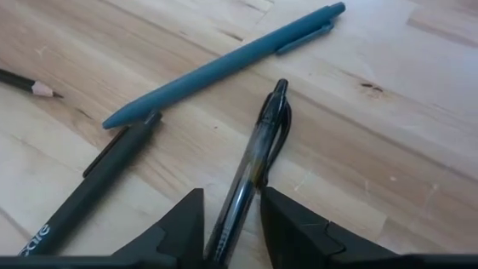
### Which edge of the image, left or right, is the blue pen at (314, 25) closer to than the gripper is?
right

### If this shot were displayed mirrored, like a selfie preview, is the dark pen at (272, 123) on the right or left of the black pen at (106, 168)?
left

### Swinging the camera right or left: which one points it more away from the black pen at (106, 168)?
right

